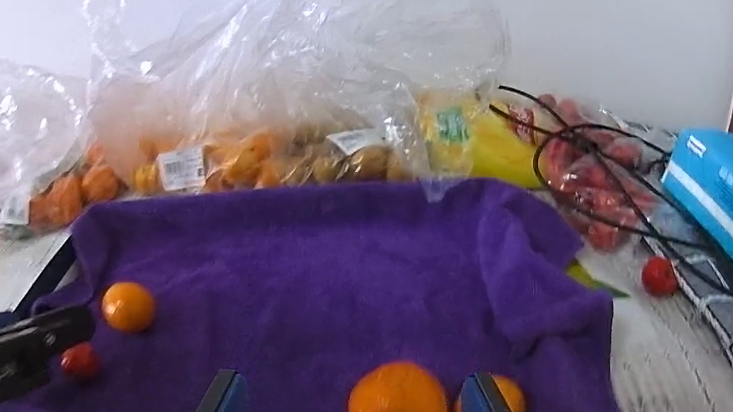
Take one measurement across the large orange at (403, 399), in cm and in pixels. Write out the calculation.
True size: about 4.1 cm
Edges: (348, 403), (446, 397)
Apparent size = sqrt((446 - 348)^2 + (403 - 397)^2) = 98 px
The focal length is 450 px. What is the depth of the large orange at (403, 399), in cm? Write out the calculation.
Depth = focal length * true size / apparent size = 450 * 4.1 / 98 = 18.8 cm
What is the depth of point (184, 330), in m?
0.26
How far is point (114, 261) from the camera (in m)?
0.32
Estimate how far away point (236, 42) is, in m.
0.28
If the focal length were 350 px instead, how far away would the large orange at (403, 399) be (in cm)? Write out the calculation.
Depth = focal length * true size / apparent size = 350 * 4.1 / 98 = 14.6 cm
